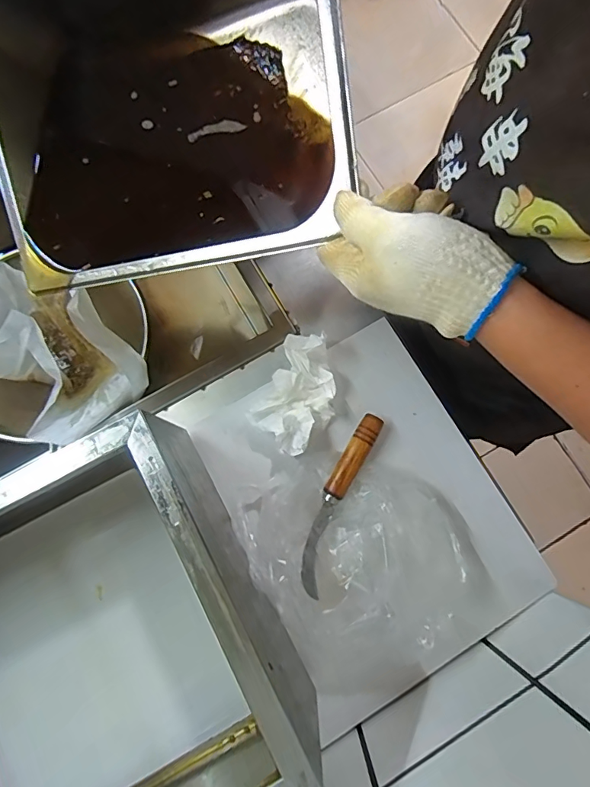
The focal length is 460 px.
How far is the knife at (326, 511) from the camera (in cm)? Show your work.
Opposite edges: (370, 413), (304, 588)
Actual size across the view ~ 19.8 cm
Size in pixels = sqrt((370 - 304)**2 + (588 - 413)**2) = 187 px
Distance = focal length * actual size / size in pixels = 460 * 19.8 / 187 = 48.7 cm
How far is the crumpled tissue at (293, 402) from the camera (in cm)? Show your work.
Opposite edges: (325, 339), (275, 441)
Actual size across the view ~ 12.2 cm
Size in pixels = sqrt((325 - 275)**2 + (441 - 339)**2) = 114 px
Distance = focal length * actual size / size in pixels = 460 * 12.2 / 114 = 49.2 cm
